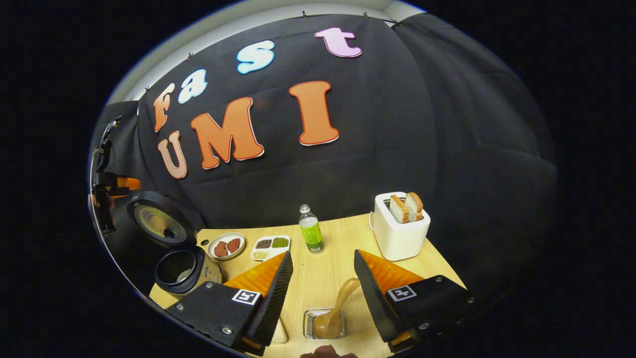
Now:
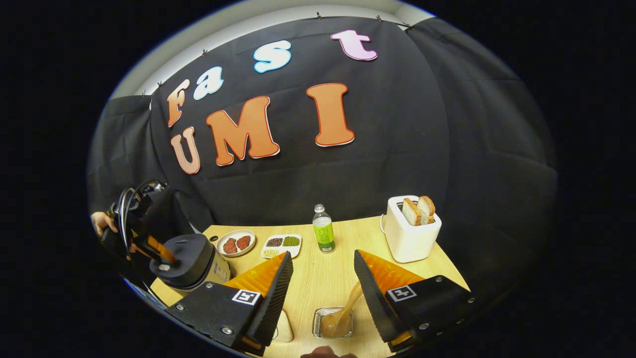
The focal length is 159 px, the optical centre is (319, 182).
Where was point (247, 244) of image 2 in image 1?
[237, 247]
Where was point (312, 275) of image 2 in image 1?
[302, 276]
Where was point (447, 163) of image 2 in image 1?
[436, 159]
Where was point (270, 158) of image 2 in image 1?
[255, 160]
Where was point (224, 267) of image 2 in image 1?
[215, 270]
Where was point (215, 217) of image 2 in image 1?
[205, 221]
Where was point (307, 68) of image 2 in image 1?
[290, 67]
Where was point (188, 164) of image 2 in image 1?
[175, 169]
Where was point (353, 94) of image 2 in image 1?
[336, 92]
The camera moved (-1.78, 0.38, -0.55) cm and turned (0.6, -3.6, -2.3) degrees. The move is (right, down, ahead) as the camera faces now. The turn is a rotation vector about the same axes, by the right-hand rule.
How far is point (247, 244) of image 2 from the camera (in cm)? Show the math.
Same point in image 1: (237, 247)
Lens distortion: too large to triangulate
Depth by eye ≈ 58.5 cm
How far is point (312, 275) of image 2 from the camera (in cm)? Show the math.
Same point in image 1: (302, 276)
Lens distortion: too large to triangulate
Depth by eye ≈ 41.6 cm
